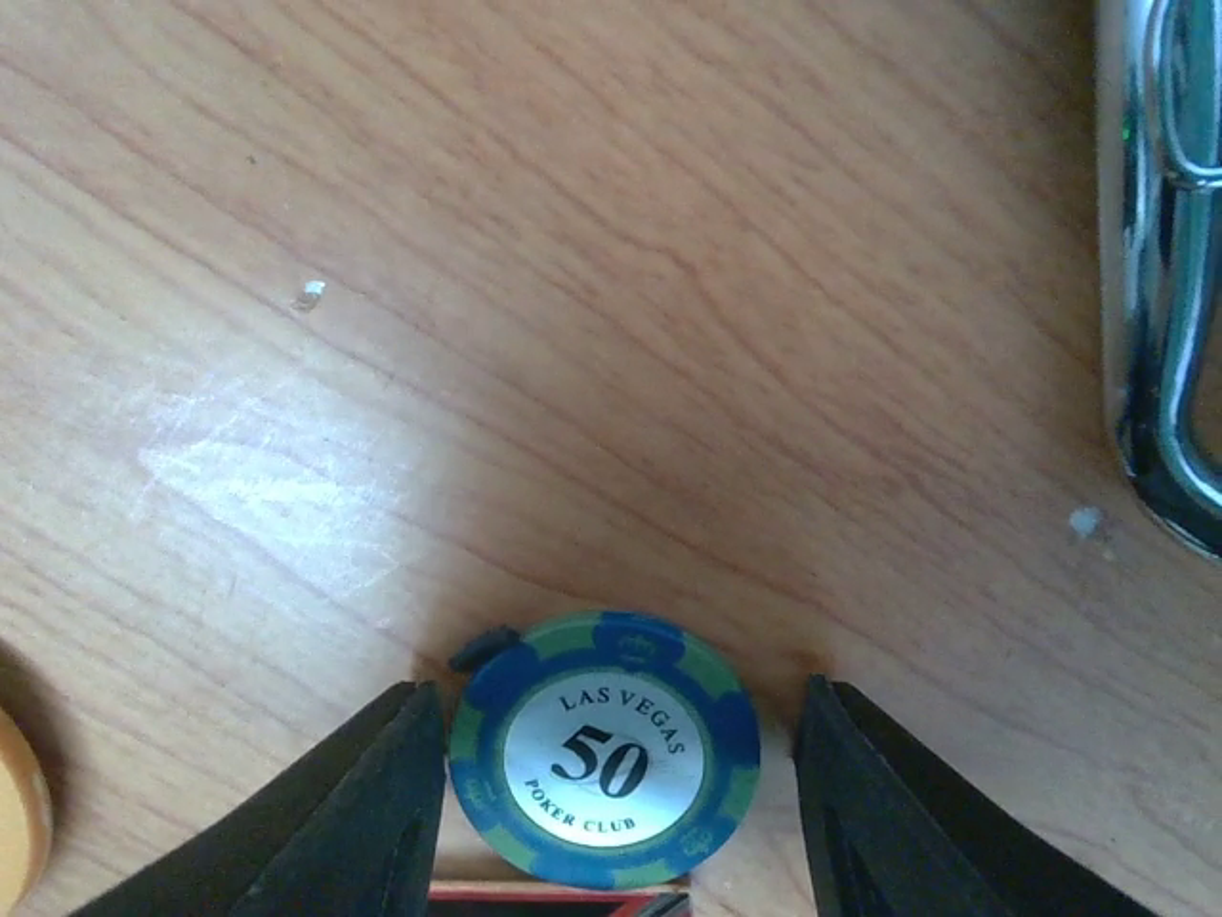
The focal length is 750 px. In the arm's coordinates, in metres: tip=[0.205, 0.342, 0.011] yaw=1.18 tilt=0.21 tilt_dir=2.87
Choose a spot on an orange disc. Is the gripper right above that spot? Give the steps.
Orange disc: at (27, 826)
Spot straight below the gripper: (620, 722)
Offset right in the image ≈ -0.075 m
Offset up in the image ≈ -0.012 m
Image right, in the arm's axes = (cos(yaw), sin(yaw)) = (cos(1.18), sin(1.18)) = (0.381, 0.925)
Image up, in the arm's axes = (-sin(yaw), cos(yaw)) = (-0.925, 0.381)
Move = offset right × image right + offset up × image up = -0.075 × (0.381, 0.925) + (-0.012) × (-0.925, 0.381) = (-0.017, -0.074) m
New position = tip + move = (0.205, 0.342) + (-0.017, -0.074) = (0.188, 0.268) m
Distance to move = √((-0.017)² + (-0.074)²) = 0.076 m
Lined up (within 0.02 m)? 0.076 ≥ 0.02, so no
